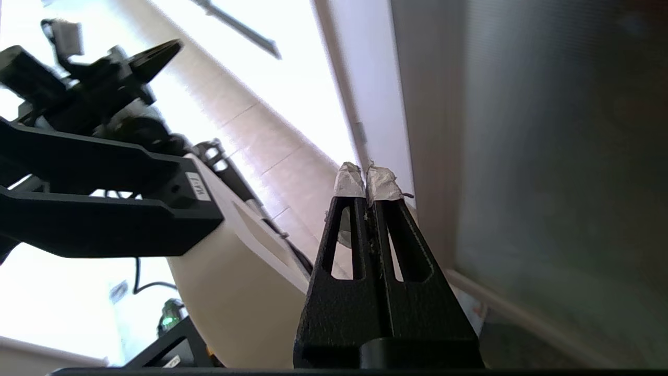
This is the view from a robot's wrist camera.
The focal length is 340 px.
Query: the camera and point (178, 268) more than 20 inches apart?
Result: nope
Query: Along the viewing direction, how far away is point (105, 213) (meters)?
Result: 0.210 meters
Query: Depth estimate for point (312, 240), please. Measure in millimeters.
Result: 1516 millimeters
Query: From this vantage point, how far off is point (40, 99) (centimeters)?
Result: 45.3 centimeters
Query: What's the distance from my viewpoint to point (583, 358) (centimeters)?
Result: 51.6 centimeters
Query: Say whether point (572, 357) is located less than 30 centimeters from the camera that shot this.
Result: nope
